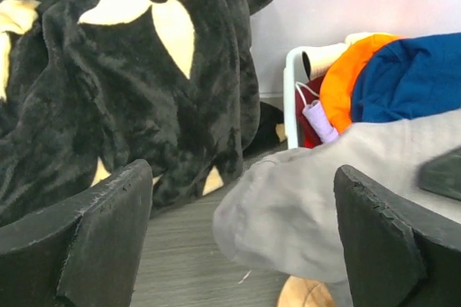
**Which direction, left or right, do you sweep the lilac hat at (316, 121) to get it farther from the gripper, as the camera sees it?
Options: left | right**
right

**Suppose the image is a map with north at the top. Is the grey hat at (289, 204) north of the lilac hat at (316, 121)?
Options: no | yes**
no

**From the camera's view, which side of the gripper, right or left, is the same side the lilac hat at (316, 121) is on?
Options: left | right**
right

